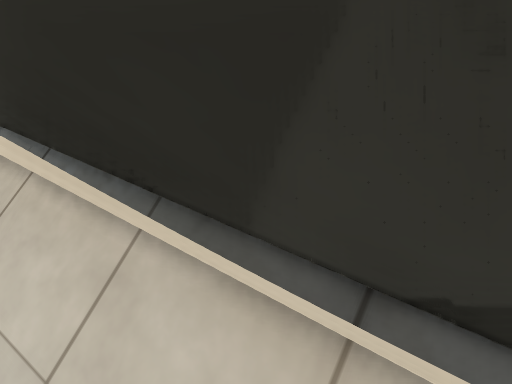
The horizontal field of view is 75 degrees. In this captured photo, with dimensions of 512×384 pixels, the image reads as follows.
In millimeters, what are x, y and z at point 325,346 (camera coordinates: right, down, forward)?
(100, 221, 474)

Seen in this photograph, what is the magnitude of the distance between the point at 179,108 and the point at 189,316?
441 mm

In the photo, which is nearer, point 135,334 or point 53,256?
point 135,334

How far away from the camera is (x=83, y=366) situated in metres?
0.593

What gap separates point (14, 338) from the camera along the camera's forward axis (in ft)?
2.212

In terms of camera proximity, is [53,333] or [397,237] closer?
[397,237]

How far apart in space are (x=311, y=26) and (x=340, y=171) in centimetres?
9.9

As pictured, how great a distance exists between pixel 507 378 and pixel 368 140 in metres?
0.426

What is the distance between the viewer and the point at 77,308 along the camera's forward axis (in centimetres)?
65.3

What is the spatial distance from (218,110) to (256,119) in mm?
27

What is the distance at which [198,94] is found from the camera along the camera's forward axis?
0.620 ft

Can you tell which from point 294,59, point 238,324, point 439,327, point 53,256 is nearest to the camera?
point 294,59

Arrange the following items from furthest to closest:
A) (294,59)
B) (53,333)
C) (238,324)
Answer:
(53,333)
(238,324)
(294,59)

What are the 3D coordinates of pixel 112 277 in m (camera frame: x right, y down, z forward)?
(-0.285, 0.170, 0.656)

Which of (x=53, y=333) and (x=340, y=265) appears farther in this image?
(x=53, y=333)

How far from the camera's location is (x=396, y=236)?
0.799ft

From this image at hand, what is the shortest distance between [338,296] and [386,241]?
0.261 meters

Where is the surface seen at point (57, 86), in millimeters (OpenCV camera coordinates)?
(-190, -101, 316)

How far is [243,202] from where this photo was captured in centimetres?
38.4

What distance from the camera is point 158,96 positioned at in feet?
0.721

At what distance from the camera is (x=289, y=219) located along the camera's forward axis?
35.3cm

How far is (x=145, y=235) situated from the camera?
67.4cm

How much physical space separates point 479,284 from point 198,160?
0.254 meters
